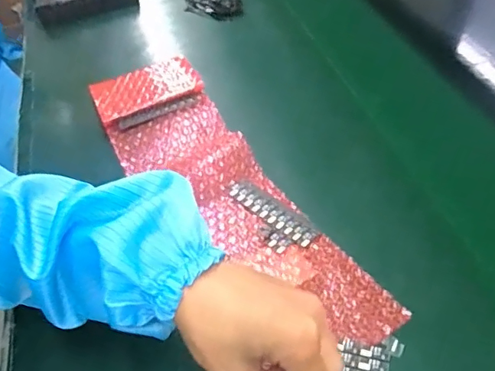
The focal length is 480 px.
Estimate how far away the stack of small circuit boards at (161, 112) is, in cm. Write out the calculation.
Edge pixels: (117, 126), (199, 96)
Real size ≈ 9.8 cm
Apparent size = sqrt((199 - 117)^2 + (126 - 96)^2) = 87 px
Distance = focal length * real size / apparent size = 480 * 9.8 / 87 = 54.1 cm
